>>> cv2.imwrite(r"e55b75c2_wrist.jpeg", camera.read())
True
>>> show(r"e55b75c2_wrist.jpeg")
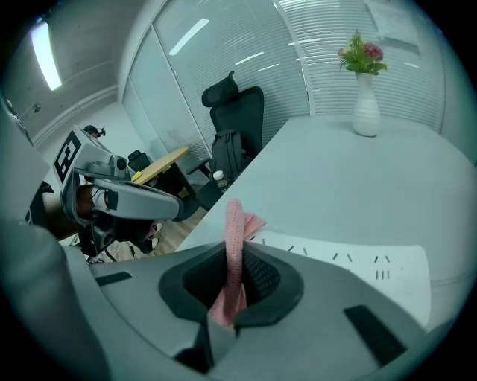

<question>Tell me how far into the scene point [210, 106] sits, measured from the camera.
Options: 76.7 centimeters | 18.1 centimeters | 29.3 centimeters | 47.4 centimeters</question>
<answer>76.7 centimeters</answer>
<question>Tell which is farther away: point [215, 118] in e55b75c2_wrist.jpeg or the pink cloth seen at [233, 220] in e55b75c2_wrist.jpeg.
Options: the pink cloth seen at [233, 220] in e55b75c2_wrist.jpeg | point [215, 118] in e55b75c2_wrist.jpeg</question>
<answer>point [215, 118] in e55b75c2_wrist.jpeg</answer>
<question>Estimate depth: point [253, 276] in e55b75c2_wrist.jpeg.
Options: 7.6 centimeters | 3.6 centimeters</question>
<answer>7.6 centimeters</answer>
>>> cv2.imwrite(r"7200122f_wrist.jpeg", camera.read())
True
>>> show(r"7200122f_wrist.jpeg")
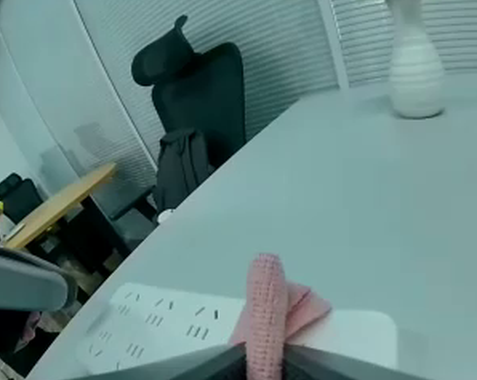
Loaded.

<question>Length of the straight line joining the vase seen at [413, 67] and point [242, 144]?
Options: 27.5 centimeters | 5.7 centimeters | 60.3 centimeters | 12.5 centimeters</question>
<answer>60.3 centimeters</answer>
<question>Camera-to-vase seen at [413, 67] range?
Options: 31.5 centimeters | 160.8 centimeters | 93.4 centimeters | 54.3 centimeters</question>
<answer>31.5 centimeters</answer>
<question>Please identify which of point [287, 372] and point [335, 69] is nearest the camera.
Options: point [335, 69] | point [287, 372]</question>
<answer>point [287, 372]</answer>
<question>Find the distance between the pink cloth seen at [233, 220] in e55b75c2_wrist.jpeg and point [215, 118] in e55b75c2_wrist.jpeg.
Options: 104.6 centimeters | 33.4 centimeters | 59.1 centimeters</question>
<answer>104.6 centimeters</answer>
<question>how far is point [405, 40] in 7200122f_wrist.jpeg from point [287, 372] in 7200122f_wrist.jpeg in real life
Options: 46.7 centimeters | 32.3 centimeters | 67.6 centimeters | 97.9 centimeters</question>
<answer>46.7 centimeters</answer>
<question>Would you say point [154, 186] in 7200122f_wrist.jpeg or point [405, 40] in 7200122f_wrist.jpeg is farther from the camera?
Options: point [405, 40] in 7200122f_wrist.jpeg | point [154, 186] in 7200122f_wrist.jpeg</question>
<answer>point [154, 186] in 7200122f_wrist.jpeg</answer>
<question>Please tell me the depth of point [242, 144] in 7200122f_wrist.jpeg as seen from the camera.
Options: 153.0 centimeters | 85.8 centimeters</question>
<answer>85.8 centimeters</answer>
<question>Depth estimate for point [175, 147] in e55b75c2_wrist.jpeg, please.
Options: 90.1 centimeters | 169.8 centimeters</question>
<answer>169.8 centimeters</answer>
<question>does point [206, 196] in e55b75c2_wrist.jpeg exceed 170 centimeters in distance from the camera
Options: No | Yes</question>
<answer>No</answer>
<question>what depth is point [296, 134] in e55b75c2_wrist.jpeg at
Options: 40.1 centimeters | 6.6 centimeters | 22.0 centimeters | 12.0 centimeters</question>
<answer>40.1 centimeters</answer>
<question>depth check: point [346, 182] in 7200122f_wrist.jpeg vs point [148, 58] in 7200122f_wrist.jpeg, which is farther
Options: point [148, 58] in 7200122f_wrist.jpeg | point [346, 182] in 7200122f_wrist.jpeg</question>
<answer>point [148, 58] in 7200122f_wrist.jpeg</answer>
